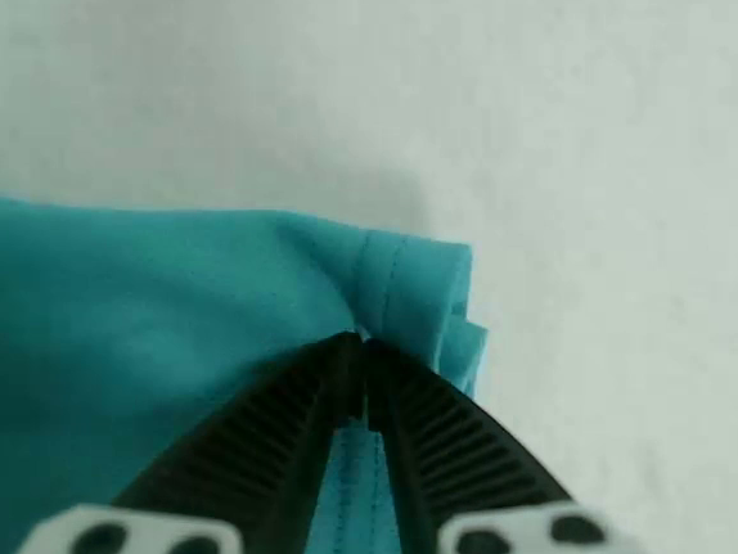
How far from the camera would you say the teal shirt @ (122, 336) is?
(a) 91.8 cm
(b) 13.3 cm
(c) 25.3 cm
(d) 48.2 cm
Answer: (b) 13.3 cm
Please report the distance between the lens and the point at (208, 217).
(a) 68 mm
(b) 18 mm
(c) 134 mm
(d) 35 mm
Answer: (c) 134 mm
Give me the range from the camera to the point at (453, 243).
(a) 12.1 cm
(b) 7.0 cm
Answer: (a) 12.1 cm
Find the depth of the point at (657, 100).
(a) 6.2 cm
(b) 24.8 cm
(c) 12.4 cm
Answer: (c) 12.4 cm
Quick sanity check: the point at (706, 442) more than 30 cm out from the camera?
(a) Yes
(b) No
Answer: (b) No
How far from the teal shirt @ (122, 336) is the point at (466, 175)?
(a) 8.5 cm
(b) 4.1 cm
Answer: (a) 8.5 cm
